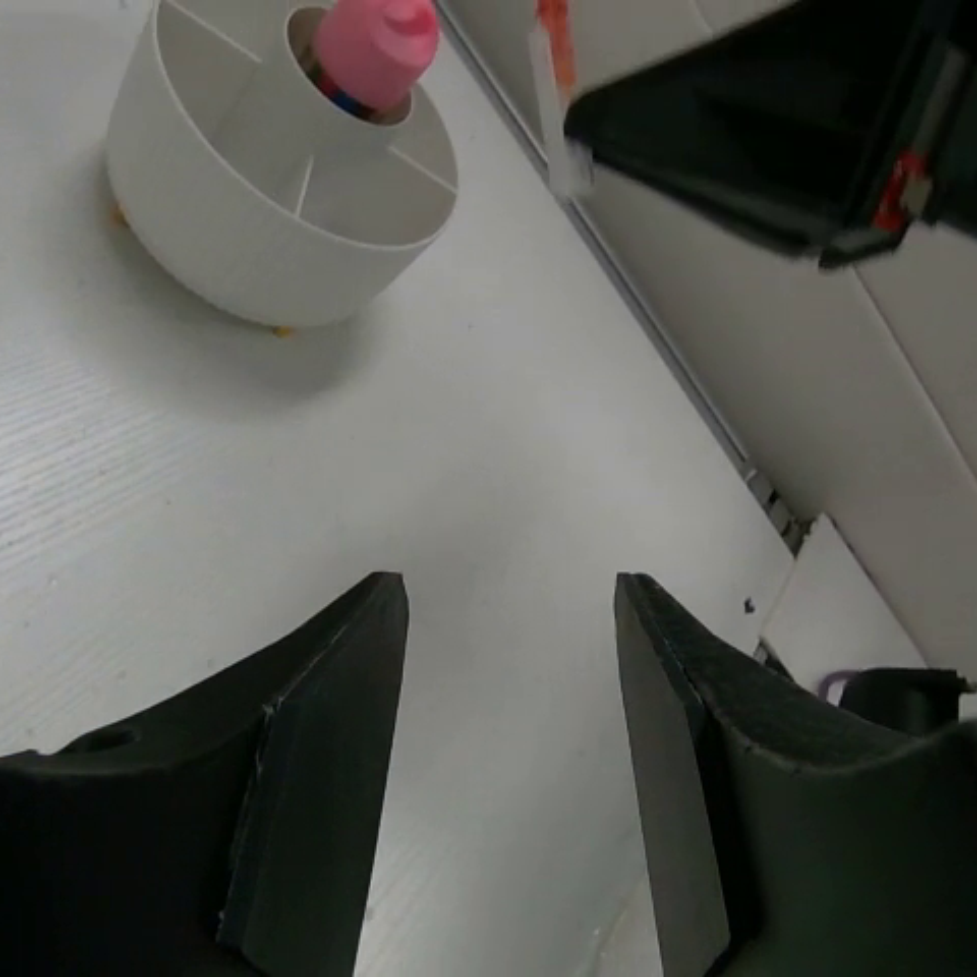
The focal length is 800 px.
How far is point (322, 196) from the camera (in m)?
0.364
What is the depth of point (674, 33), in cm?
59.7
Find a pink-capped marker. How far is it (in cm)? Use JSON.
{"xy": [377, 45], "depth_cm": 30.9}
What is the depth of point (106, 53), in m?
0.400
